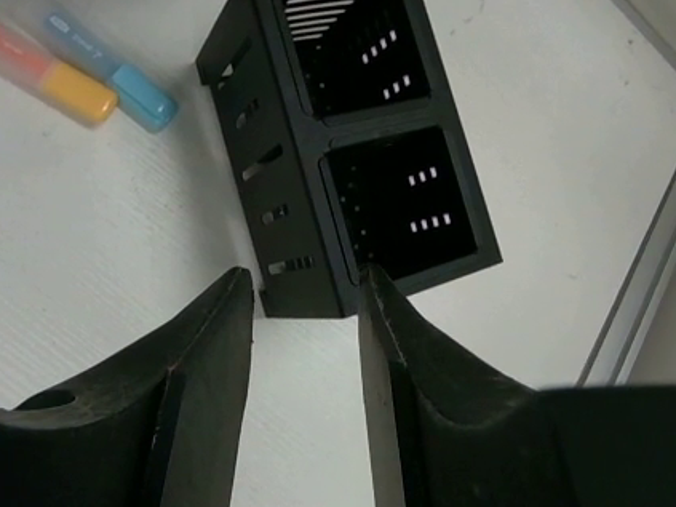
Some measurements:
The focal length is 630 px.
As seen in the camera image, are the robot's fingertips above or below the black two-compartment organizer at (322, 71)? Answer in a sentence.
The robot's fingertips appear below the black two-compartment organizer at (322, 71) in the camera image.
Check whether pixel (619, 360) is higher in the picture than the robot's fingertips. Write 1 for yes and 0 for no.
0.
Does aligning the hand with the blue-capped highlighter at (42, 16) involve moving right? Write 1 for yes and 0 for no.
0
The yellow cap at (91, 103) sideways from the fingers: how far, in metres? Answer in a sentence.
The lateral shift required before the jaws line up with the yellow cap at (91, 103) is 0.142 metres to the left.
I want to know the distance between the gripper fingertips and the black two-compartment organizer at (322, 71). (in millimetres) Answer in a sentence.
The Euclidean distance from the gripper fingertips to the black two-compartment organizer at (322, 71) is 331 millimetres.
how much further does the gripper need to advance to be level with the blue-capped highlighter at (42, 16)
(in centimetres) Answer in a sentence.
Ignoring sideways offset, the blue-capped highlighter at (42, 16) is ahead of the fingertips along the tool axis by 27.3 centimetres.
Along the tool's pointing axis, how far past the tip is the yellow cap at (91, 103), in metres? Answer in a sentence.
The yellow cap at (91, 103) lies ahead of the gripper tips, along the gripper axis, by 0.219 metres.
